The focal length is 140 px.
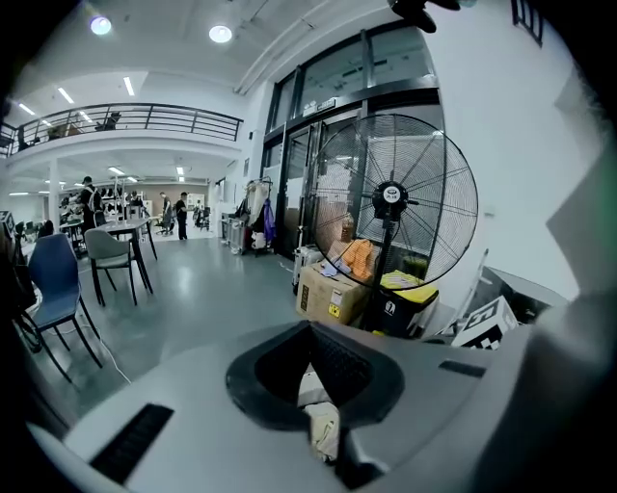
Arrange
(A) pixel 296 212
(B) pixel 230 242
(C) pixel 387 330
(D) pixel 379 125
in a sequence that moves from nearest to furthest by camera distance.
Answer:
(C) pixel 387 330 < (D) pixel 379 125 < (A) pixel 296 212 < (B) pixel 230 242

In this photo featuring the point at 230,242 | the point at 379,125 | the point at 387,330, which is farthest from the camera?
the point at 230,242

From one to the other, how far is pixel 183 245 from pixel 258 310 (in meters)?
3.11

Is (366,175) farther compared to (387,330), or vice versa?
(366,175)

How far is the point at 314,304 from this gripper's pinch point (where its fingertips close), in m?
1.12

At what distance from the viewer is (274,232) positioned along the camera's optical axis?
2726 mm

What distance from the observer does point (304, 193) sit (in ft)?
7.59

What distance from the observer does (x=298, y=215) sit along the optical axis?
2.49 meters

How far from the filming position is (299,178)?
2375 mm

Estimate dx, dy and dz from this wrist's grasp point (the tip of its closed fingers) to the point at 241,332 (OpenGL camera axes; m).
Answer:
(-0.534, -0.614, -0.924)

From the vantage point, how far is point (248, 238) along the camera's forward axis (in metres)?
2.85

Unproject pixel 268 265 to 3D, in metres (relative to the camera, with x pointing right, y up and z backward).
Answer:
(-0.649, -0.255, -2.432)

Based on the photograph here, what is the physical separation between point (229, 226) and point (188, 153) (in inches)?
100.39

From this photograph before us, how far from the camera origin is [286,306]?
4.712 feet

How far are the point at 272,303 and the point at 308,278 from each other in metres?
0.56

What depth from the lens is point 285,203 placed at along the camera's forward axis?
2739 mm

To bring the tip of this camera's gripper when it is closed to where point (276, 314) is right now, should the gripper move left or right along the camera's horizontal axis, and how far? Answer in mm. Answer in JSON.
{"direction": "left", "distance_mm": 296}

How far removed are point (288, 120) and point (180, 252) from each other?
344.8 centimetres

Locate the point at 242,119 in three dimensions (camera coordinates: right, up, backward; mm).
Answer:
(-1950, 3983, -3345)

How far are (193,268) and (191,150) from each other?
3200 millimetres

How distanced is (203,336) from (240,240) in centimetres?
210.3

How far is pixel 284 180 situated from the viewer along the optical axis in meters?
2.67

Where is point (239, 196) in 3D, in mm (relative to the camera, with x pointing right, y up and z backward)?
(-1842, 1474, -3679)

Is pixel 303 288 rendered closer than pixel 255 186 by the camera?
Yes

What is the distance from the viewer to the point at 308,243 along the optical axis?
238.5cm

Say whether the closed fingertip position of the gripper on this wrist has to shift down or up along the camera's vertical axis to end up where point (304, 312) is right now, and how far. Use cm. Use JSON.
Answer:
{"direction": "down", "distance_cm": 51.5}

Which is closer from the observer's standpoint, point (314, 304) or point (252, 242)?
point (314, 304)
